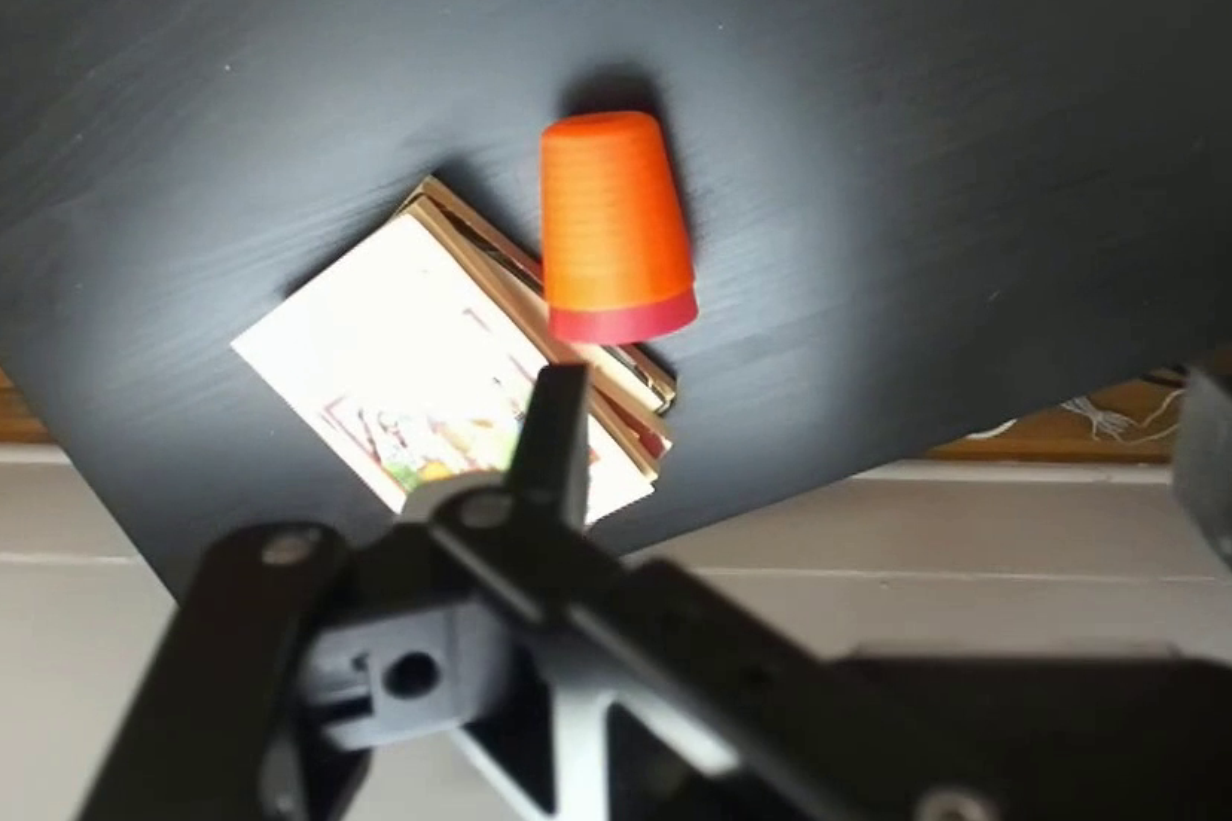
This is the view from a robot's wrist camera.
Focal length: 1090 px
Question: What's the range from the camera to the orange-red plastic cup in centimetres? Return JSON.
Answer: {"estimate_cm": 50.8}

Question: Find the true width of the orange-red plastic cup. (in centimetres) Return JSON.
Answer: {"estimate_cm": 6.7}

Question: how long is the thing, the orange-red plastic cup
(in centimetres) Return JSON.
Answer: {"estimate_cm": 10.9}

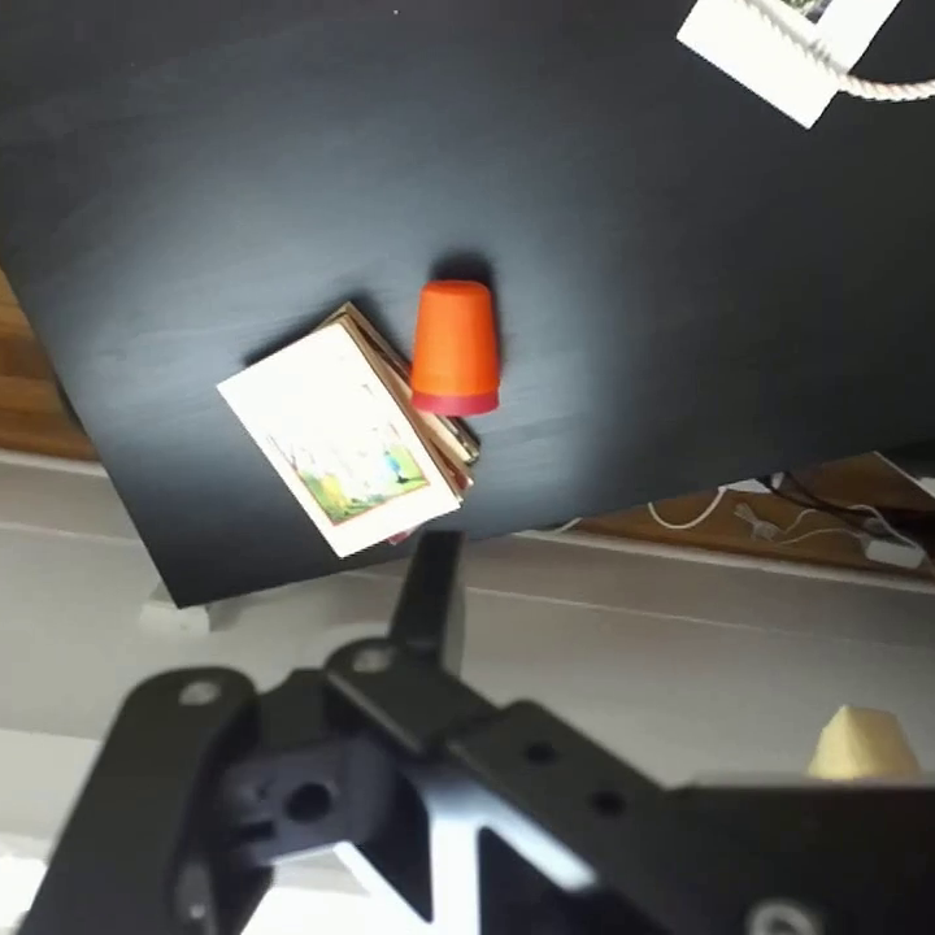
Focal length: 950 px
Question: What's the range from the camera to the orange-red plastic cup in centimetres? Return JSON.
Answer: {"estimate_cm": 77.6}

